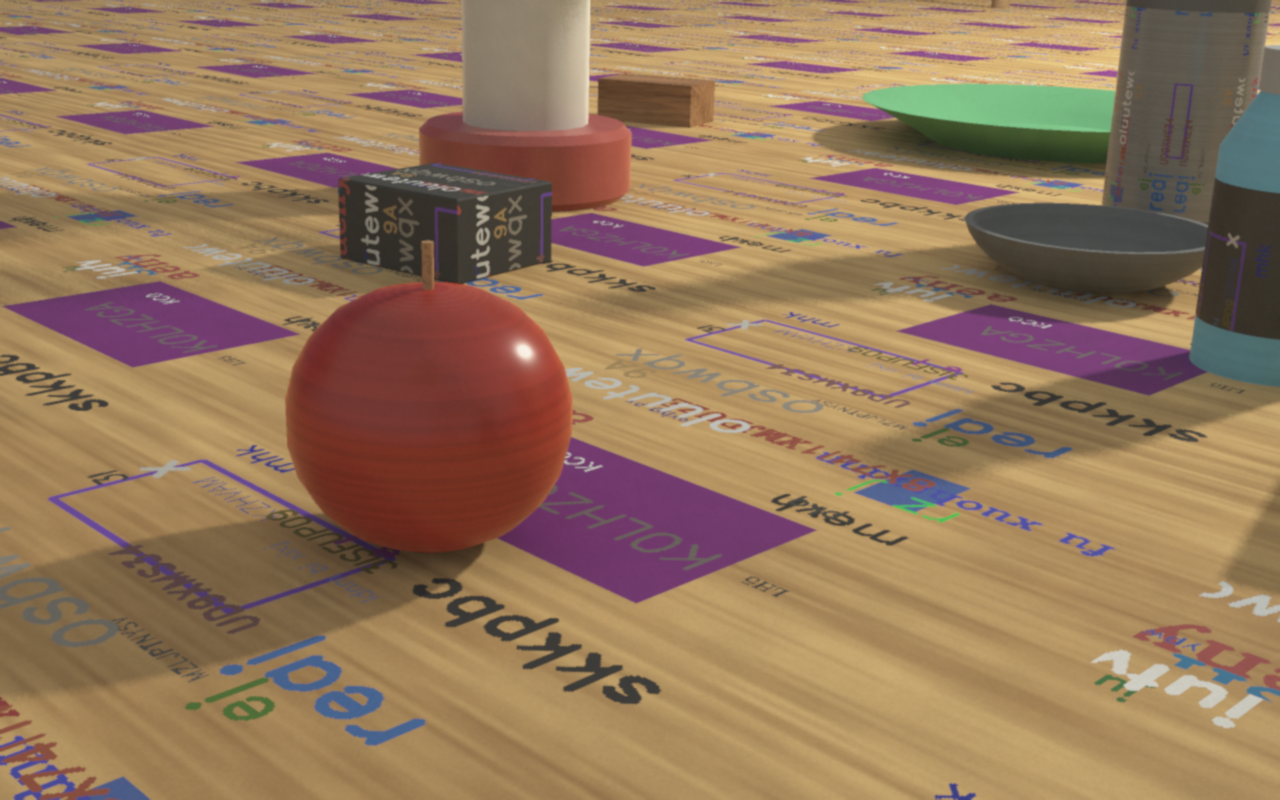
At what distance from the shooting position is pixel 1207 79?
62.7 centimetres

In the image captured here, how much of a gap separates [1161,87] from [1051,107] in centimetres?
41.4

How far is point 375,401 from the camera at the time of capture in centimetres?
30.5

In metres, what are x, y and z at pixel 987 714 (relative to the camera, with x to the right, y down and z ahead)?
(0.063, 0.057, 0.274)

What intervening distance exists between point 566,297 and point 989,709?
30.8cm

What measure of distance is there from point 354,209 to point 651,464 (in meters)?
0.25

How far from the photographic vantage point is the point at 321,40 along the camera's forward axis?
4.963ft

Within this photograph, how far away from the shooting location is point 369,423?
30.5 centimetres

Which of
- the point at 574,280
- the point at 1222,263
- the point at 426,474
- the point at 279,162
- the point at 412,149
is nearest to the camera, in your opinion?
the point at 426,474

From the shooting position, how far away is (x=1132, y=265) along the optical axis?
21.78 inches

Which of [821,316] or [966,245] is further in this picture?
[966,245]

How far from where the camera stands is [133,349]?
0.48 metres

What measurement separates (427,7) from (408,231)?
4.973ft

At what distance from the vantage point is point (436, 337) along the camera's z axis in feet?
1.02

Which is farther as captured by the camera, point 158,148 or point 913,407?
point 158,148

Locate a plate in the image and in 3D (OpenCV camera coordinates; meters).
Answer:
[1006, 112], at (0.249, -0.195, 1.034)

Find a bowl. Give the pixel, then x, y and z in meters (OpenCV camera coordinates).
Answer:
(1089, 235), at (0.188, -0.069, 0.636)

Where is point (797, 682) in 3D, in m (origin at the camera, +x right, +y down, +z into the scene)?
(0.029, 0.053, 0.284)

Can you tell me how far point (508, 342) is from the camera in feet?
1.04
